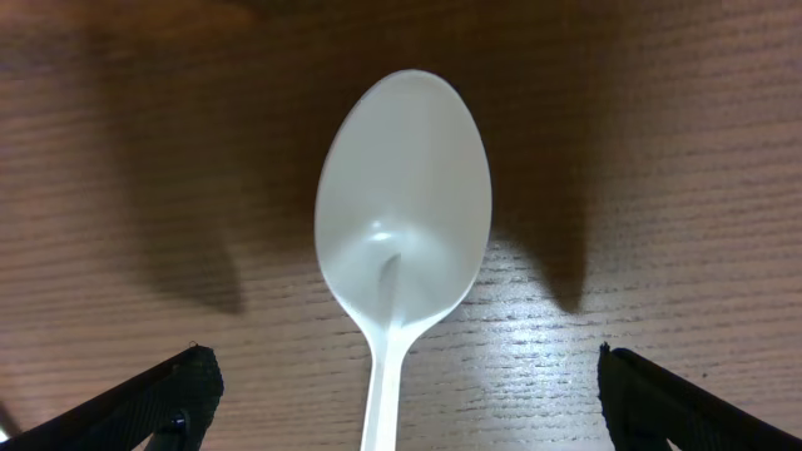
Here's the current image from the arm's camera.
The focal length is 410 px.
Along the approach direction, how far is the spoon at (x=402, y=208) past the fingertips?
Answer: That'd be 14 millimeters.
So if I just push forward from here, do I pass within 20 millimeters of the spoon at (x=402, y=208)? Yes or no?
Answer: no
